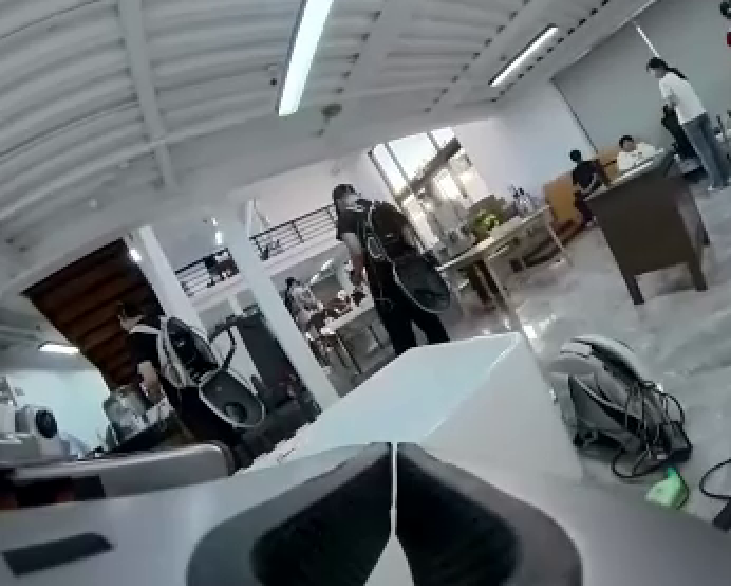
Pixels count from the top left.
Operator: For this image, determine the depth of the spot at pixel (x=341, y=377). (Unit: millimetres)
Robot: Around 3359 mm.
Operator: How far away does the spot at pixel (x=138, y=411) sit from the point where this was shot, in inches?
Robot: It's roughly 126.6 in from the lens.
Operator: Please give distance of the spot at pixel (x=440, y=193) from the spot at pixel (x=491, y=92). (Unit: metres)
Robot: Looks like 1.924 m.
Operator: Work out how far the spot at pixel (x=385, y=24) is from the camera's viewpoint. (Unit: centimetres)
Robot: About 219.6 cm.
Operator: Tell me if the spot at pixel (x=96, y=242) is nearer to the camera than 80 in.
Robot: No
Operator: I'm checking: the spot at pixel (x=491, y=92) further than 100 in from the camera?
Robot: Yes
